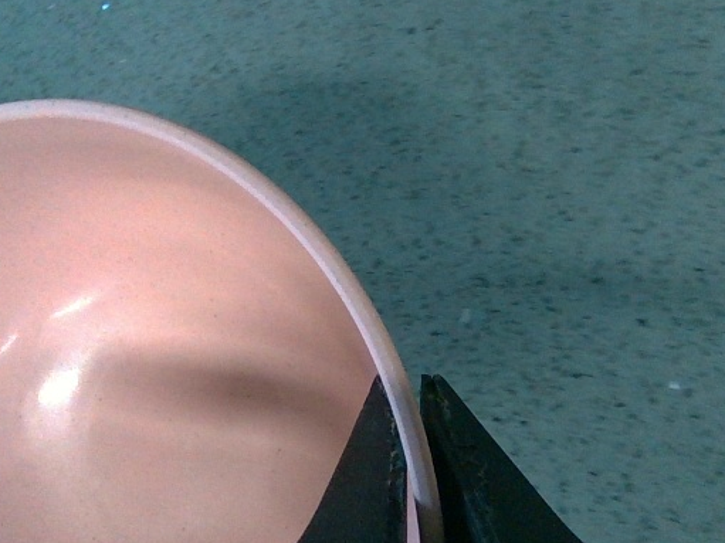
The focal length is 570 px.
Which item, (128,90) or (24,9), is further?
(24,9)

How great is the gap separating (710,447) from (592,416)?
0.119ft

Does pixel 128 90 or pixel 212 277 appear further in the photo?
pixel 128 90

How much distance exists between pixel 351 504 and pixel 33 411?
11.0 centimetres

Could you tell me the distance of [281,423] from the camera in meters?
0.134

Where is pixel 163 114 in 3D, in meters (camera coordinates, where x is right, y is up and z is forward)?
(-0.096, 0.076, 0.267)

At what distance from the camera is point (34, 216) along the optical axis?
0.120 metres

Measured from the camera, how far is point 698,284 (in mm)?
199

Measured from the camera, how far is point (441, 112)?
236 millimetres

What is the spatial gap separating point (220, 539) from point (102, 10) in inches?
10.75

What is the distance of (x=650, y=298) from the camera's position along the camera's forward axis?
201 mm

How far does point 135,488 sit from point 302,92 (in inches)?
7.08

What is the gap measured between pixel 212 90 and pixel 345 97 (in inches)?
2.64

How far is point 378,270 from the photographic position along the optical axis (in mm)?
227

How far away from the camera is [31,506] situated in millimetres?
138

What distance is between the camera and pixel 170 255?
0.129m

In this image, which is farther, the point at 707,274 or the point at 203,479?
the point at 707,274

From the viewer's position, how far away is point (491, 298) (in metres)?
0.214

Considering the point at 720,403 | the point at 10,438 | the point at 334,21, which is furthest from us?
the point at 334,21

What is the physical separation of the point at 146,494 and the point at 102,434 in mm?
19

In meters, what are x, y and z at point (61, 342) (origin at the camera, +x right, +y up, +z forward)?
(-0.077, -0.018, 0.141)

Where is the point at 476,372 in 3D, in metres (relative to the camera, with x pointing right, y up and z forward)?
(0.041, -0.037, 0.209)

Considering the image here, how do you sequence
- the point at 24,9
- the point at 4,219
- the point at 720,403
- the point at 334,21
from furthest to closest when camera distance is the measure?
the point at 24,9
the point at 334,21
the point at 720,403
the point at 4,219
